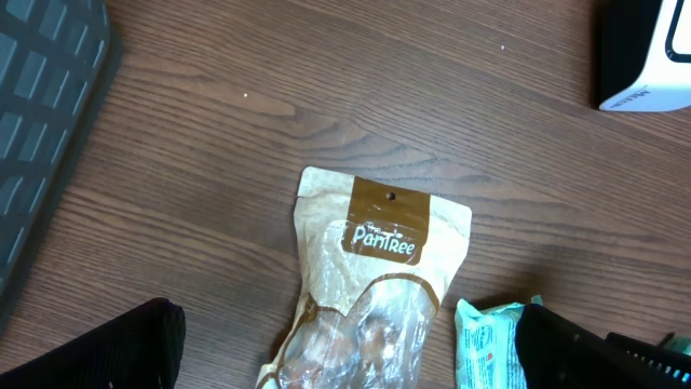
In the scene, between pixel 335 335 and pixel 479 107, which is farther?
pixel 479 107

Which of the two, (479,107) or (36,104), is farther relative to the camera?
(479,107)

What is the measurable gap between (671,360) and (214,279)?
345mm

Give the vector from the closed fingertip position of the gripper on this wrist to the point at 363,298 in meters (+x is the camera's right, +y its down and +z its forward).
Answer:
(0.014, 0.048, 0.184)

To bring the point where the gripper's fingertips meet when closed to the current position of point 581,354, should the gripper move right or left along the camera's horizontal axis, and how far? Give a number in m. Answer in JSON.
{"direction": "right", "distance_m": 0.049}

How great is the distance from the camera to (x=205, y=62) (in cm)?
29.9

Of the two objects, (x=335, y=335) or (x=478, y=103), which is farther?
(x=478, y=103)

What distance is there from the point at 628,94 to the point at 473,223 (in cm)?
17.1

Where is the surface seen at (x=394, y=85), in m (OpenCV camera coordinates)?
(0.043, -0.098, 0.315)

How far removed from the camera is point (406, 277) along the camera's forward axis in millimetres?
286

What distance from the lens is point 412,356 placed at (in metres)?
0.279

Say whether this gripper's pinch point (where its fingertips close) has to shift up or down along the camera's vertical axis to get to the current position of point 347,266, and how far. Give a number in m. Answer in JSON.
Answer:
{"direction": "down", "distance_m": 0.022}

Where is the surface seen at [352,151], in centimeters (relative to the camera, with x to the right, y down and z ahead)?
(0.5, -3.8, 30.9)

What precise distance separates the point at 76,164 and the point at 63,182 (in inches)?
0.72

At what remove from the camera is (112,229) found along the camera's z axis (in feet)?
0.941

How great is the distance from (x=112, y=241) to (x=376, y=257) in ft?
0.711

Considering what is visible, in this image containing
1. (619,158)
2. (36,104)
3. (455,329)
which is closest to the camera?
(36,104)

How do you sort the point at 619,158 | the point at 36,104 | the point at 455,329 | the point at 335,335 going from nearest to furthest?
the point at 36,104 < the point at 335,335 < the point at 455,329 < the point at 619,158

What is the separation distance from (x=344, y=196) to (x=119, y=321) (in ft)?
0.718

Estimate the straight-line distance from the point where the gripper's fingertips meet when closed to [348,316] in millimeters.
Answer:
188

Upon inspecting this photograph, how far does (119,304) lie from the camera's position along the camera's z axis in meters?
0.285

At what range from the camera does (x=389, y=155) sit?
312 millimetres

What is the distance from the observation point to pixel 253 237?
0.977 ft

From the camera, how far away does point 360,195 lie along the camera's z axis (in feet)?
0.954

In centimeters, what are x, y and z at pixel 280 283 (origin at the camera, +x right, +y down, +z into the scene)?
(-5.7, 7.5, 29.9)

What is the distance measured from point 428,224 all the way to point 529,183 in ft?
0.368

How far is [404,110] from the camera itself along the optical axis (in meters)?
0.315
